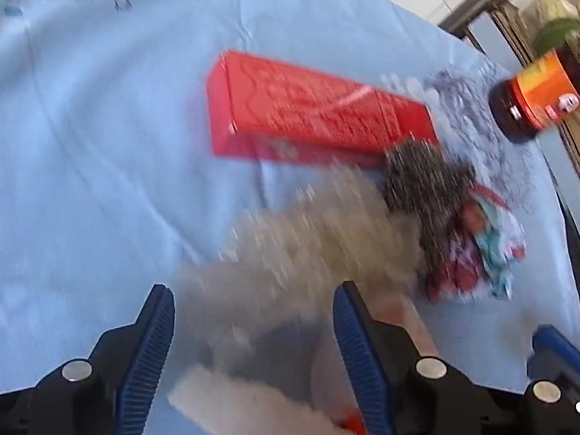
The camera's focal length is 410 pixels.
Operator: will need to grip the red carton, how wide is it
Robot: 45 millimetres
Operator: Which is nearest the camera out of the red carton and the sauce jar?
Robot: The red carton
